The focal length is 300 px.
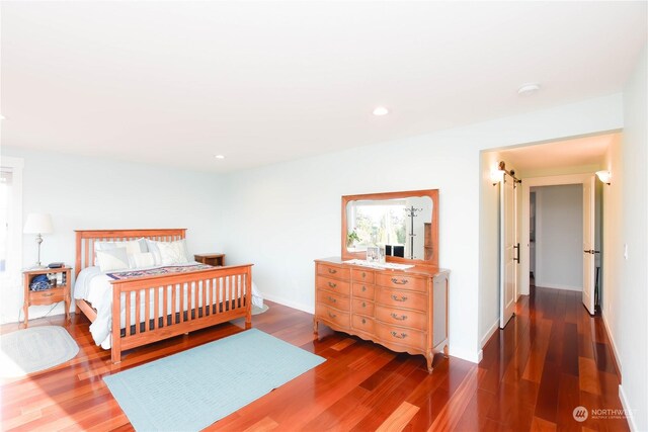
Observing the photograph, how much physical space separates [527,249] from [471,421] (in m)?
4.60

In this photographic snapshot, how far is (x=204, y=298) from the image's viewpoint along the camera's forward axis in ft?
11.8

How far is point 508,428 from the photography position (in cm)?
201

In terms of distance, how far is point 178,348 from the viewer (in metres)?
3.24

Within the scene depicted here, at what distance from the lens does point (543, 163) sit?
15.7 feet

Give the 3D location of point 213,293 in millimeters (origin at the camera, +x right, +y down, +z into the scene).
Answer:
(-1371, 964, 3727)

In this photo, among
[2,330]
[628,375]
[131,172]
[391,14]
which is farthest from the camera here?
[131,172]

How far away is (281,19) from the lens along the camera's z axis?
1.46m

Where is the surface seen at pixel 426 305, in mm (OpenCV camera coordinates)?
(961, 833, 2818)

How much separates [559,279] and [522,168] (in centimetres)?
258

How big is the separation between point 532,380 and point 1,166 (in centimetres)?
652

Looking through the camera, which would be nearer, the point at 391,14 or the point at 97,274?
the point at 391,14

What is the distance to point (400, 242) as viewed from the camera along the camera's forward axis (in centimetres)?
358

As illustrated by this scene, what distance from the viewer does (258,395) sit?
2391 millimetres

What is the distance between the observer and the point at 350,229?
13.3ft

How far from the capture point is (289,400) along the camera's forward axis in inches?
91.8

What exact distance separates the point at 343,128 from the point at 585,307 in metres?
4.75

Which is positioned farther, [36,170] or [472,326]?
[36,170]

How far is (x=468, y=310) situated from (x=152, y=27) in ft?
11.1

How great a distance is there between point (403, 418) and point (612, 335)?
2.89 m

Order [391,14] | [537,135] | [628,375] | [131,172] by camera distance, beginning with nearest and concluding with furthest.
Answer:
[391,14], [628,375], [537,135], [131,172]

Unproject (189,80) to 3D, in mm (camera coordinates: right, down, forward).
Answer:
(-927, -937, 2082)

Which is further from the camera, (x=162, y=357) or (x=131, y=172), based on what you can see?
(x=131, y=172)
